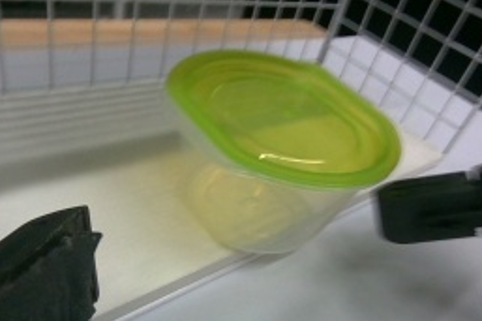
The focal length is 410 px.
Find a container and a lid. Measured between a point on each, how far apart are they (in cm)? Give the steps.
Container: pixel (293, 143), depth ≈ 18.0 cm
Lid: pixel (282, 119), depth ≈ 19.3 cm
Gap in the image plane ≈ 1.4 cm
Depth gap = 19.3 − 18.0 = 1.3 cm
Distance = √(gap in the image plane² + depth gap²) = √(1.4² + 1.3²) = 1.9 cm
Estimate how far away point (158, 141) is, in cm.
24.1
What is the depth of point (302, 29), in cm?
52.8
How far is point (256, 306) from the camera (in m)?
0.194
